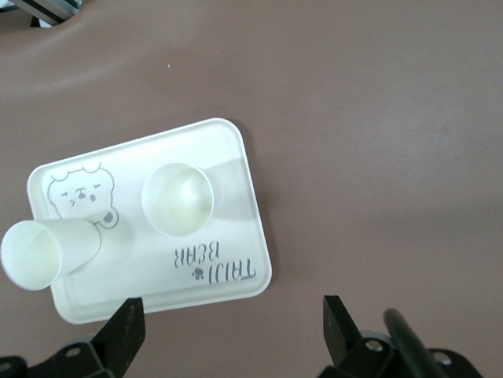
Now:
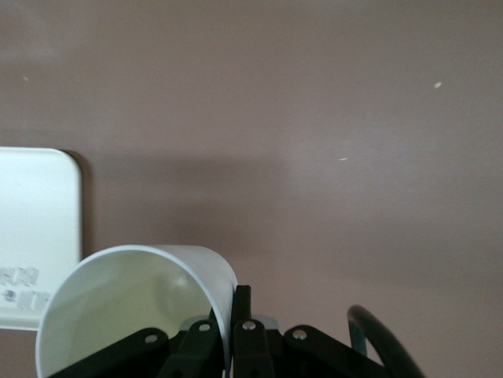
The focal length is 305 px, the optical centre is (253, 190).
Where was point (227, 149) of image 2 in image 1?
[379, 71]
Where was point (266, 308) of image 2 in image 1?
[461, 219]
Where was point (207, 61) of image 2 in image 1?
out of view
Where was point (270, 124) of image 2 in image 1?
[418, 34]
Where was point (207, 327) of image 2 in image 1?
on the gripper
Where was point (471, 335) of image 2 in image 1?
out of view
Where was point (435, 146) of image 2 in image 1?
out of view
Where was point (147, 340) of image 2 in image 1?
on the gripper
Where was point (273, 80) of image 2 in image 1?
out of view
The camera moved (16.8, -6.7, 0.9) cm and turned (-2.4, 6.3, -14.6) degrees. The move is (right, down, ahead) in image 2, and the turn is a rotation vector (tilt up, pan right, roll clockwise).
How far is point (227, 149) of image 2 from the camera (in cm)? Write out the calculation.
In image 1: (379, 71)
Lens distortion: small
With the camera's turn undone = (379, 71) rotated by (2.4, -6.3, 14.6) degrees = (369, 92)
Parallax in x = 369 − 227 = 142 px
Pixels from centre = 369 − 253 = 116 px
Depth = (focal length × move right − pixels from centre × move ahead) / parallax = (305 × 16.8 − 116 × 0.9) / 142 = (5124 − 104.4) / 142 = 5019.6 / 142 = 35.3 cm
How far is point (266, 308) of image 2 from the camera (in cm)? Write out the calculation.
In image 1: (461, 219)
Lens distortion: small
With the camera's turn undone = (461, 219) rotated by (2.4, -6.3, 14.6) degrees = (403, 249)
Parallax in x = 403 − 266 = 137 px
Pixels from centre = 403 − 253 = 150 px
Depth = (focal length × move right − pixels from centre × move ahead) / parallax = (305 × 16.8 − 150 × 0.9) / 137 = (5124 − 135) / 137 = 4989 / 137 = 36.4 cm
